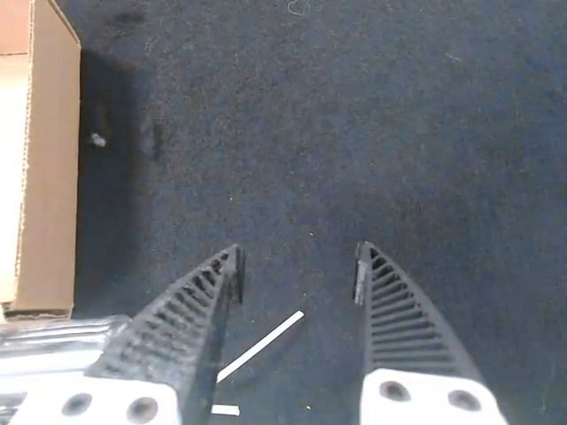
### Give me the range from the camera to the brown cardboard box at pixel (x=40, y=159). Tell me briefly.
Roughly 16.8 cm.

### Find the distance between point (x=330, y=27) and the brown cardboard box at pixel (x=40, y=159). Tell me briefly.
Looks like 17.2 cm.

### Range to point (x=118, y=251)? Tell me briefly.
20.1 cm, roughly.

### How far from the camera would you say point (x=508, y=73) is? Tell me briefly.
Maybe 23.3 cm.

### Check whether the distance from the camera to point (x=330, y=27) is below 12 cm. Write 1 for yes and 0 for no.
0

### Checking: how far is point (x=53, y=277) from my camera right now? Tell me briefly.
Maybe 17.1 cm.

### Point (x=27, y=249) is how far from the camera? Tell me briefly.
Depth: 15.2 cm.

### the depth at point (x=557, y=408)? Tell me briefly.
Somewhere near 18.8 cm.

